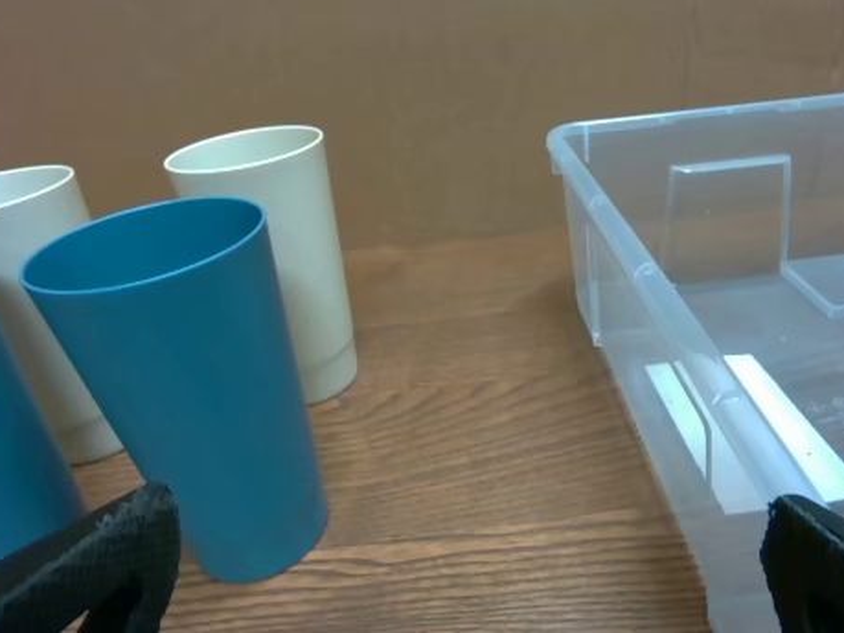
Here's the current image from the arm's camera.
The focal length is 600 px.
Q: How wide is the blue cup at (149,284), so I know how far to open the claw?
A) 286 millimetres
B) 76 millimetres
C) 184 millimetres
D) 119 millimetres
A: B
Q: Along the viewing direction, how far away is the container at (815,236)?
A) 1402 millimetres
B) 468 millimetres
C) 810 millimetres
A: B
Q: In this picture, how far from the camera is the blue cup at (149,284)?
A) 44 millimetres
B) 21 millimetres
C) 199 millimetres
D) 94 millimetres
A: C
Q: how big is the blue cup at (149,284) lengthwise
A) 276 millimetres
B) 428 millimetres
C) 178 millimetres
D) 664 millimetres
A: C
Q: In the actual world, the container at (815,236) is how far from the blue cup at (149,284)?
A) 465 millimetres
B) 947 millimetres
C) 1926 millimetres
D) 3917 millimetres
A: A
